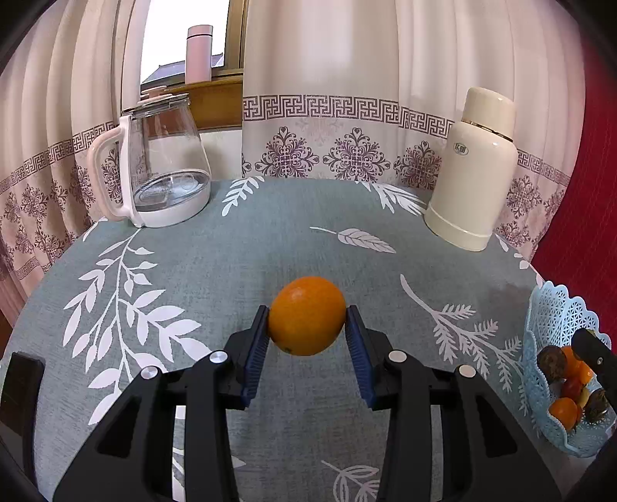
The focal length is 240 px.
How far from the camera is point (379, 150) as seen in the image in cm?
45.8

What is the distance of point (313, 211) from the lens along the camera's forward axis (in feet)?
1.14

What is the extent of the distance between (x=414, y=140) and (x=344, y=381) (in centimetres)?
54.6

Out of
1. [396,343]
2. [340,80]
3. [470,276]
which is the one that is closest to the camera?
[396,343]

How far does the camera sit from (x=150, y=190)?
291 millimetres

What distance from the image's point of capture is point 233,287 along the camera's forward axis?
0.22 meters

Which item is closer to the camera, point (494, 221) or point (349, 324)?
point (349, 324)

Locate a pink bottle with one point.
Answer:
(199,54)

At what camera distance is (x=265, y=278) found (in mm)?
232

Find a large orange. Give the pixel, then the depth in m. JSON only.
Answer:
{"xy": [307, 316], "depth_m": 0.105}

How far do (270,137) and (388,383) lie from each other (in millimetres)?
462

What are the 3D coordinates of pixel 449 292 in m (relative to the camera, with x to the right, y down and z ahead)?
(0.158, 0.043, 0.226)

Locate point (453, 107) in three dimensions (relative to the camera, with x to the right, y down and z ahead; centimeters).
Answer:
(34.7, -34.4, 39.9)

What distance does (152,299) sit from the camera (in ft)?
0.64

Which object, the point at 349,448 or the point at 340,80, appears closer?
the point at 349,448

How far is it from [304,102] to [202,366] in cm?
48.9

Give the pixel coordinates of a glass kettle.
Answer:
(158,162)

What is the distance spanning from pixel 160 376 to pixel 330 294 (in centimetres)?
8.3

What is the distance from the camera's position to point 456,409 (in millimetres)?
52

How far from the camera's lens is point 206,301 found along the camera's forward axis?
0.20 metres
